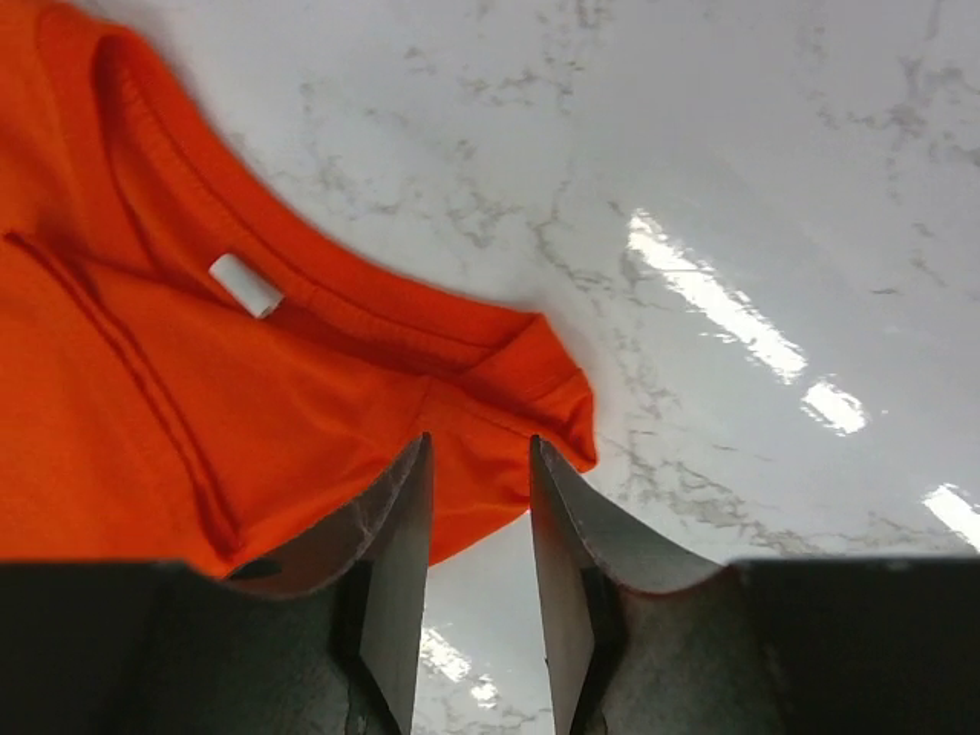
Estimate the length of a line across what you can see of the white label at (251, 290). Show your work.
Actual size ≈ 2.8 cm
Opposite edges: (219, 258), (273, 312)
Apparent size = √((273 − 219)² + (312 − 258)²) = 76 px
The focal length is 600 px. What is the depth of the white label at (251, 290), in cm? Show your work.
Depth = focal length × actual size ÷ apparent size = 600 × 2.8 ÷ 76 = 22.1 cm
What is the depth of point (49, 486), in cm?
26.3
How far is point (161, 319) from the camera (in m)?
0.23
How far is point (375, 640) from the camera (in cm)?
7.6
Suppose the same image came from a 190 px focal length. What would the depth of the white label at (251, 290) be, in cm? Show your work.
Depth = focal length × actual size ÷ apparent size = 190 × 2.8 ÷ 76 = 7.0 cm
